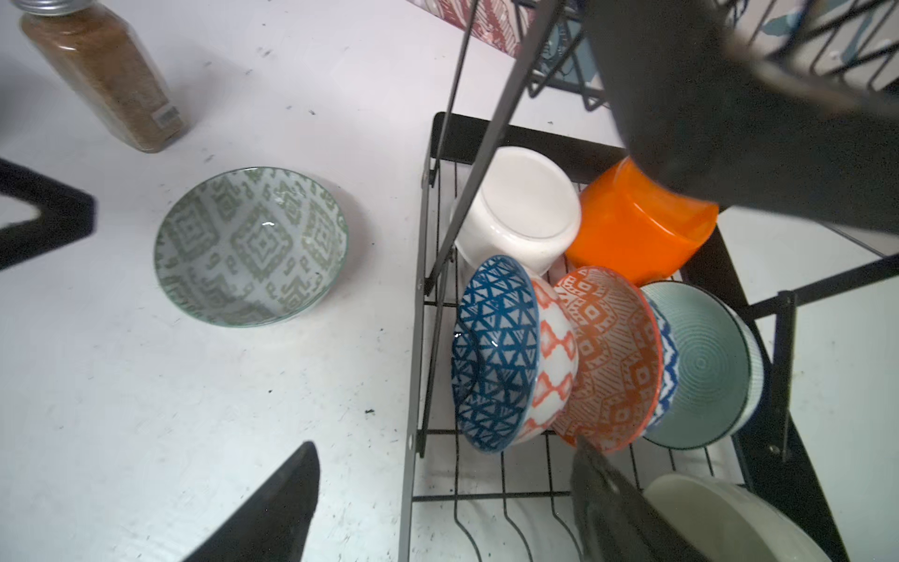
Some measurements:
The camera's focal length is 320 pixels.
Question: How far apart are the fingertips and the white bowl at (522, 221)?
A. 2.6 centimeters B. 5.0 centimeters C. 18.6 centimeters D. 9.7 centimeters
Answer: C. 18.6 centimeters

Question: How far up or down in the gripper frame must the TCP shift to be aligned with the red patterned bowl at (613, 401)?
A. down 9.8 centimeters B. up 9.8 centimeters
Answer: A. down 9.8 centimeters

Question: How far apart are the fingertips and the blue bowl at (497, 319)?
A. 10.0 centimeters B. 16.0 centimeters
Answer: B. 16.0 centimeters

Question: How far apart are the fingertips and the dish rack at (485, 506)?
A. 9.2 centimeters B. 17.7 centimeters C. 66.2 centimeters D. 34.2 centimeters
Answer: B. 17.7 centimeters

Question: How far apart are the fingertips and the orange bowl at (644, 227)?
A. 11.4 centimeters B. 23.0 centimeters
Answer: B. 23.0 centimeters

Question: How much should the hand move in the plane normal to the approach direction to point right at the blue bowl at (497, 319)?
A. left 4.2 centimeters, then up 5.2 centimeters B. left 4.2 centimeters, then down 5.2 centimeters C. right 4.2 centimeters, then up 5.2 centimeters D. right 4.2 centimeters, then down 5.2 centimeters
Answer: D. right 4.2 centimeters, then down 5.2 centimeters

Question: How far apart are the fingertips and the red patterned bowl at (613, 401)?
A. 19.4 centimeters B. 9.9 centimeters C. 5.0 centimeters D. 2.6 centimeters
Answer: A. 19.4 centimeters

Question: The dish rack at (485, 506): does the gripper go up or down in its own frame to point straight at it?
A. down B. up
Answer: A. down

